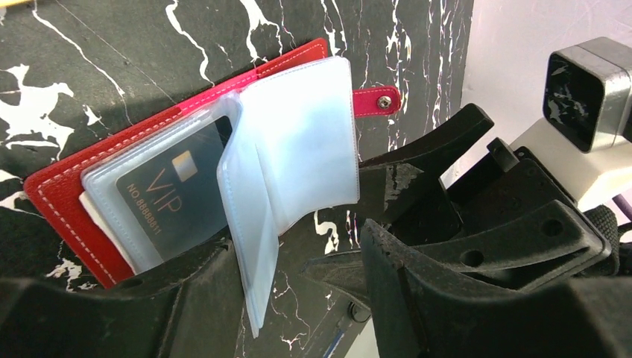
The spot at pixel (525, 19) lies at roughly 17.2in from the camera.
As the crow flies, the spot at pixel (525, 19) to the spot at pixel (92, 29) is 20.7in.
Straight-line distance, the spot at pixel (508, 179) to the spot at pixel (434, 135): 2.1in.
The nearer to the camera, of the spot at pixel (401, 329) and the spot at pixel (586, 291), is the spot at pixel (586, 291).
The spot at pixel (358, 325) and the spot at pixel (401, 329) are 14.3in apart.
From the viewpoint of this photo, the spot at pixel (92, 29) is 4.0in away.
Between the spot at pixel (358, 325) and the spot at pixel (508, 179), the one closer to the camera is the spot at pixel (508, 179).
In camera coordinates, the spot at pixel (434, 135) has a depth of 8.1in.
